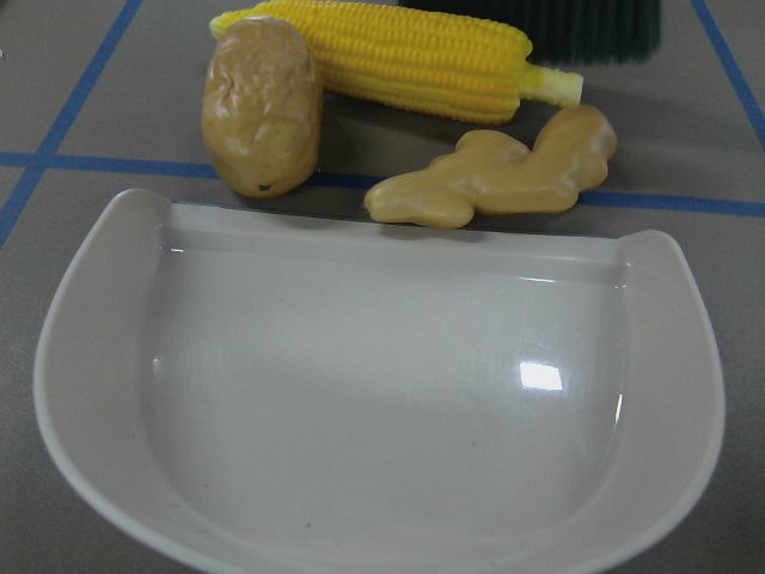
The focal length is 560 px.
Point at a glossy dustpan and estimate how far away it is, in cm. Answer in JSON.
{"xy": [359, 394], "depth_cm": 21.9}
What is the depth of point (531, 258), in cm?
25.3
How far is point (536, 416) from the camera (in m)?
0.215
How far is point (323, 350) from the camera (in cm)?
22.9
